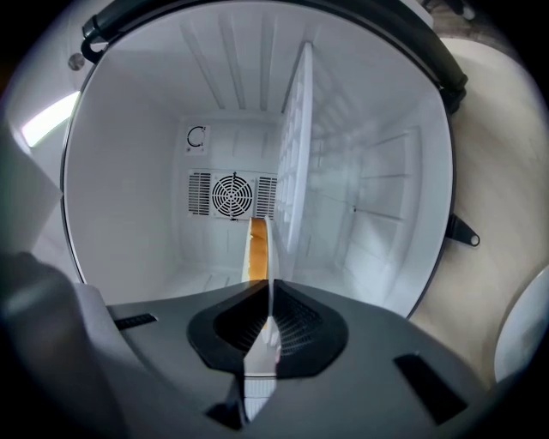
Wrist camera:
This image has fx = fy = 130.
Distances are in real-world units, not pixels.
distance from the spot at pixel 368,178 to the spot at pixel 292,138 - 0.180 m
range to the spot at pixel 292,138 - 0.125 m
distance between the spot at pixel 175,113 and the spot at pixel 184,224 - 0.228 m
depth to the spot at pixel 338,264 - 0.276 m
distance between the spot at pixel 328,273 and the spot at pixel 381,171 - 0.241 m
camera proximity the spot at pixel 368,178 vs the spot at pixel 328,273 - the spot at pixel 368,178
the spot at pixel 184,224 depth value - 0.251 m
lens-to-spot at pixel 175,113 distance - 0.170 m
